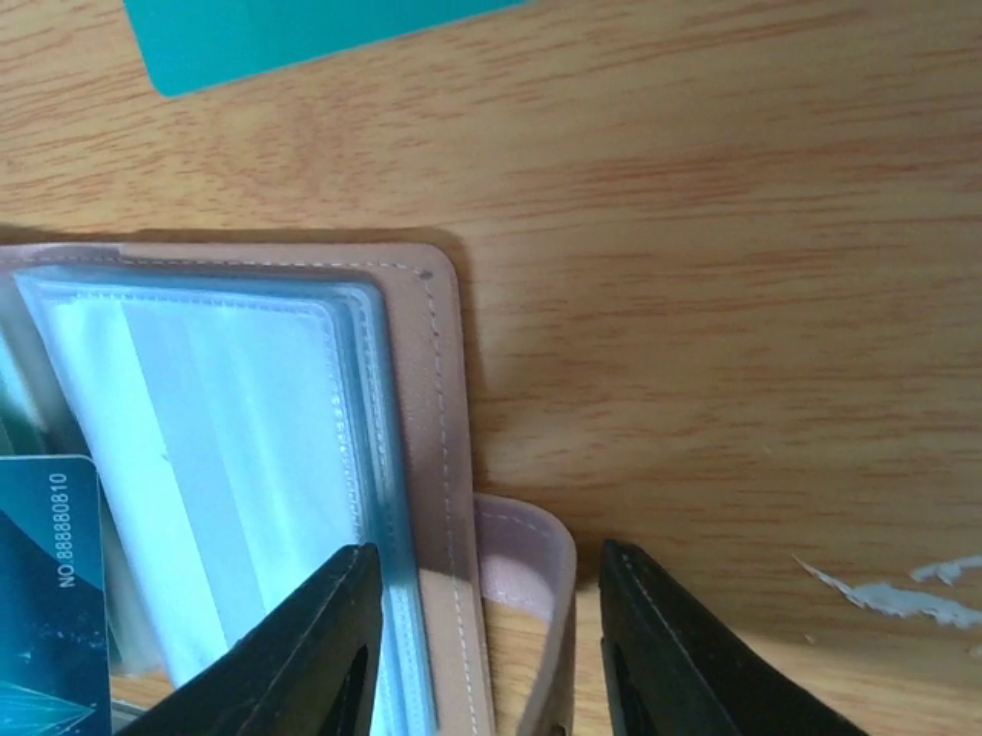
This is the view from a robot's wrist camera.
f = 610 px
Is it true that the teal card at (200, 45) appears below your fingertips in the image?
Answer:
No
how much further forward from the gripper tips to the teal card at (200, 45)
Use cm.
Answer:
Approx. 2.1 cm
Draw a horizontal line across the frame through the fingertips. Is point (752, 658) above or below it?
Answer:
Below
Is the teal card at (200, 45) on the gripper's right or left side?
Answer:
Left
